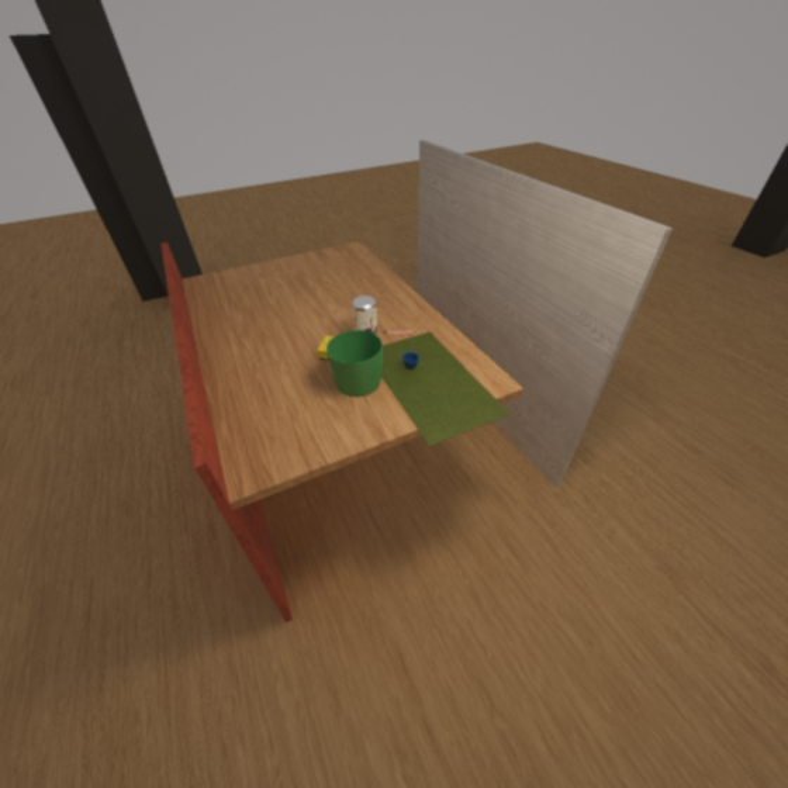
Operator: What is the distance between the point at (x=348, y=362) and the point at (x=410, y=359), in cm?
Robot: 17
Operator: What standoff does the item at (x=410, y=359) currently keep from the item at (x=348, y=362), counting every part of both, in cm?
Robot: 7
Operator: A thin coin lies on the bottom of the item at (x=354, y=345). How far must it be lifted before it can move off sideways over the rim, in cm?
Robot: 11
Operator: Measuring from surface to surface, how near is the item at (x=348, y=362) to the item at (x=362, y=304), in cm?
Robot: 11
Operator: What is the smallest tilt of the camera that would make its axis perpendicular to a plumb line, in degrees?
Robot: 43
